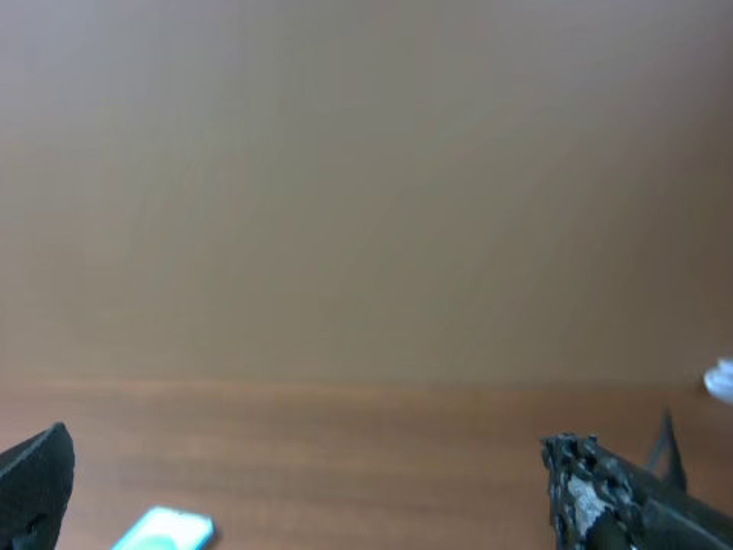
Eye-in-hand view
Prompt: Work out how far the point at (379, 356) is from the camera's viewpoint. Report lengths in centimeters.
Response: about 65.6 cm

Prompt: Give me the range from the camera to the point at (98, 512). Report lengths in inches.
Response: about 16.9 in

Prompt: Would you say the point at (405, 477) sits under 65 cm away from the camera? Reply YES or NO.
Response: YES

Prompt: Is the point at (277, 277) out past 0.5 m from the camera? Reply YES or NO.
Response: YES

